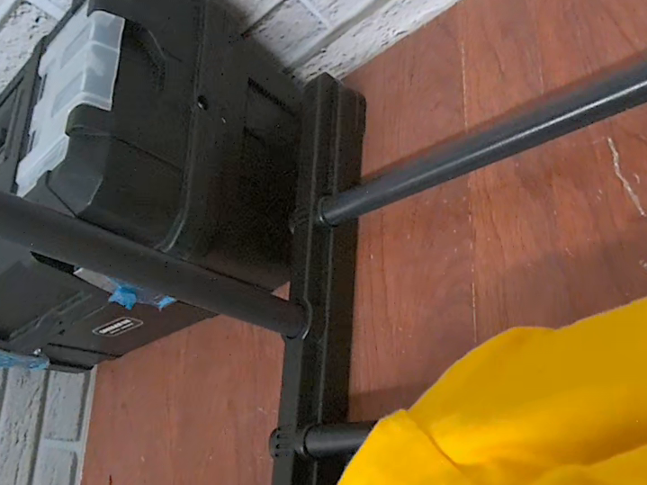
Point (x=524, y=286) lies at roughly 34.4 cm from the camera.
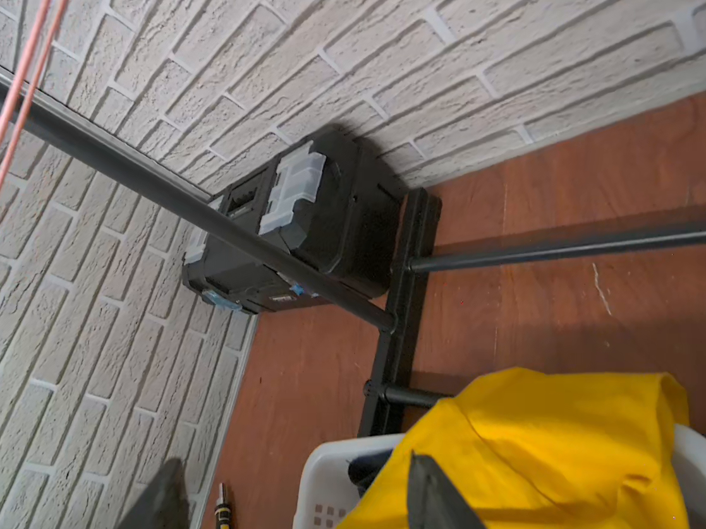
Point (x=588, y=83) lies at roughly 48.0 cm from the camera.
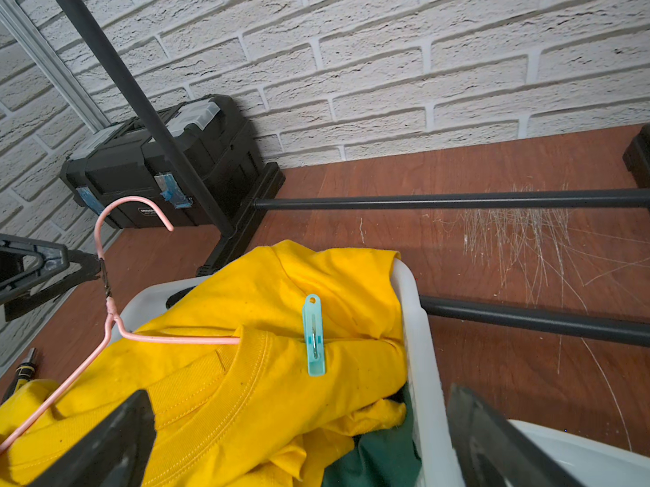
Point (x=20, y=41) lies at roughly 59.6 cm from the camera.
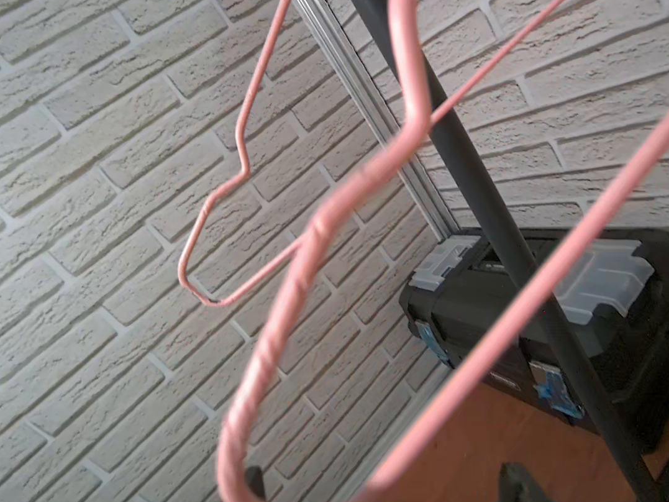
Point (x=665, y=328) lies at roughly 42.5 cm from the camera.
